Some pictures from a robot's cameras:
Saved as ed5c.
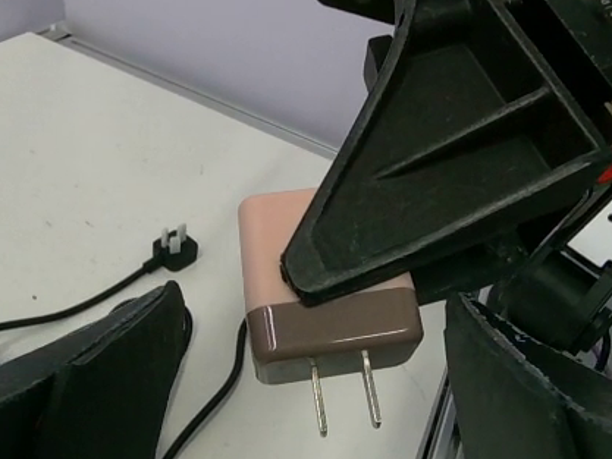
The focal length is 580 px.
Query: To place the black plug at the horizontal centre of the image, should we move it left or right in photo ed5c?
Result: Right.
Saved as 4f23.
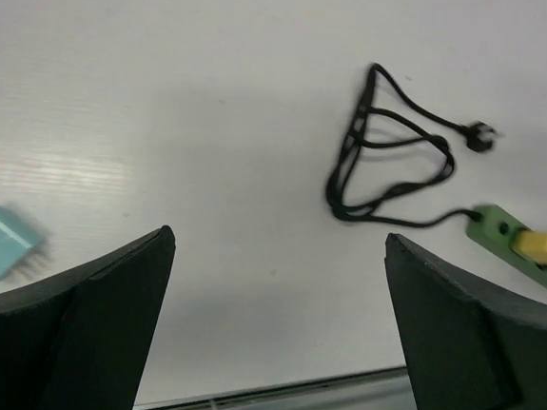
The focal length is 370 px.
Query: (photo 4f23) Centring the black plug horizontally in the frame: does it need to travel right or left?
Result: Left.
